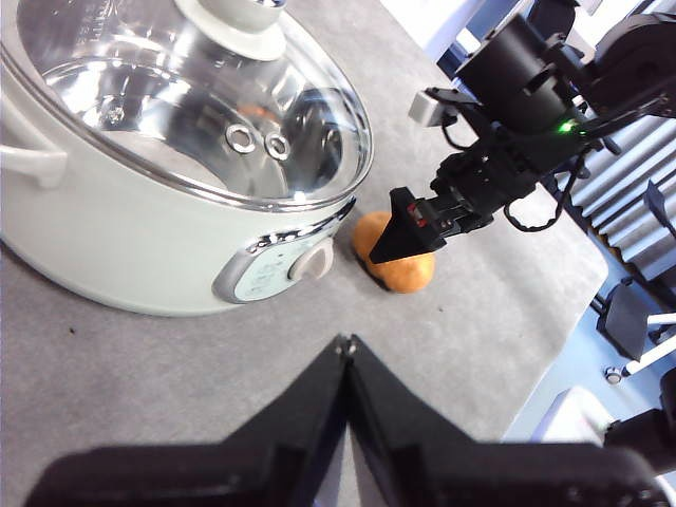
Moving forward 0.2 m along where it's aimed, does the hand stay short of the potato near 393,265? True or false?
true
How far does the arm still need to advance before the fingertips are even with the pot near 127,227?
Approximately 0.129 m.
so is the potato near 393,265 left of the tool tip or what
True or false?
false
lateral offset of the pot near 127,227 from the gripper fingers?
My estimate is 0.116 m to the left.
